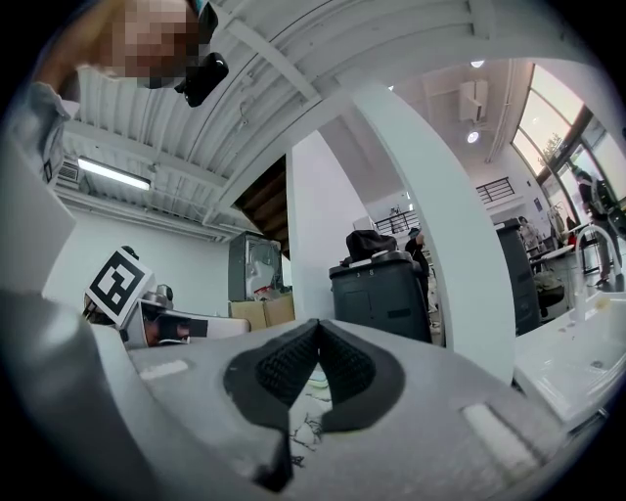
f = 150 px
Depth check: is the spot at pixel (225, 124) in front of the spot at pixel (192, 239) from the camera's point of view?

yes

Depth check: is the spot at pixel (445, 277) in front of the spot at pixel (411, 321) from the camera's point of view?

yes

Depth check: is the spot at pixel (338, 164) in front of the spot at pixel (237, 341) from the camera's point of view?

no

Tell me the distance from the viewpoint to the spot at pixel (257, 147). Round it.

about 134 centimeters

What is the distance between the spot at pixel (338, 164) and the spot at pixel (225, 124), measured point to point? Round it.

about 216 centimeters

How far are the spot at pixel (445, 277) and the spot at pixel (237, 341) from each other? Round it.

about 52 centimeters

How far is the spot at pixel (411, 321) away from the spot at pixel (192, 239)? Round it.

about 384 centimeters

